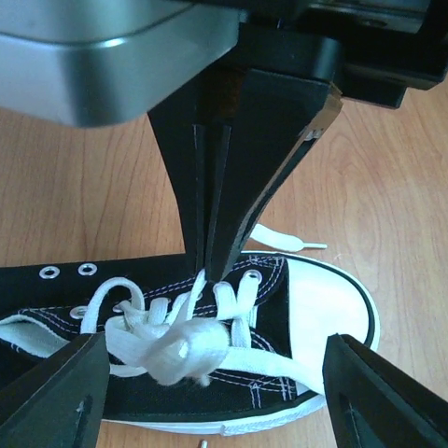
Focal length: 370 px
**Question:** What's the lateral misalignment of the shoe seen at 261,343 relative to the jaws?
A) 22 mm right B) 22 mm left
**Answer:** A

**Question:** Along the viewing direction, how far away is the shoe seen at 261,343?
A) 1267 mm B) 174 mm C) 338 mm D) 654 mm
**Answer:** B

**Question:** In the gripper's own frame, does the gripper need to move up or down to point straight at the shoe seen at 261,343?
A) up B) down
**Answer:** B

